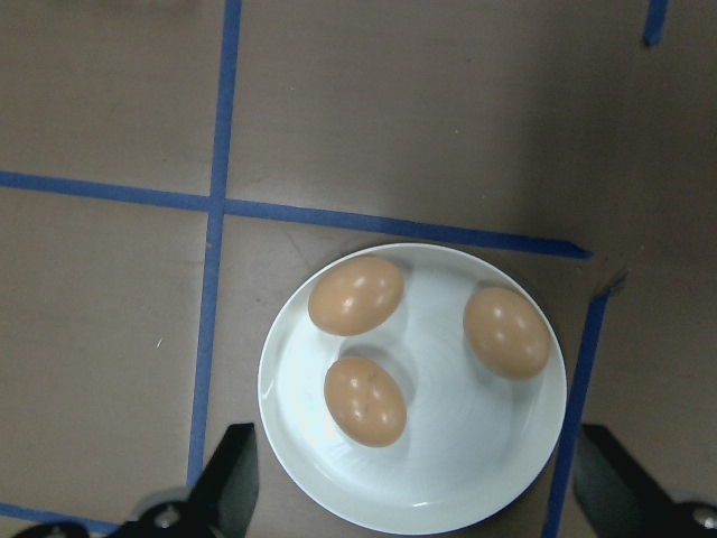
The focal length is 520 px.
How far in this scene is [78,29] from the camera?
0.31 meters

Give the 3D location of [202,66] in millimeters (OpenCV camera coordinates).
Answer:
(-96, -121, 310)

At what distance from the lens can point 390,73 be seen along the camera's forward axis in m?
0.30

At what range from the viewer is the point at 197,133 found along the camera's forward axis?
316 millimetres

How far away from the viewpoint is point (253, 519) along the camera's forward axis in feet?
1.15

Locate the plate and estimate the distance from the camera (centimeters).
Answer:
[448,443], 32.8 centimeters

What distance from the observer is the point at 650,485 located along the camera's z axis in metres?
0.11

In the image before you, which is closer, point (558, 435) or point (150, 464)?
point (558, 435)

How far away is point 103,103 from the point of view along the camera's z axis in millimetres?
318

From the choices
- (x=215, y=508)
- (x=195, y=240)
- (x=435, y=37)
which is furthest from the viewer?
(x=195, y=240)

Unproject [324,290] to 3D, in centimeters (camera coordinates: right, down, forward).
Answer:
(-2.2, 1.2, 29.3)

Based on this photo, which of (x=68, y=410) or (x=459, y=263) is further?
(x=68, y=410)

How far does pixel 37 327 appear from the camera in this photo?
34.4cm

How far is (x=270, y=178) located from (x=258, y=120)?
0.116ft

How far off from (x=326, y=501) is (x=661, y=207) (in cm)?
27.2

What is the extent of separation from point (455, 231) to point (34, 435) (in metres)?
0.32

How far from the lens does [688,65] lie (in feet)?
0.95

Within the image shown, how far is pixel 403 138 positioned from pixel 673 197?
160mm
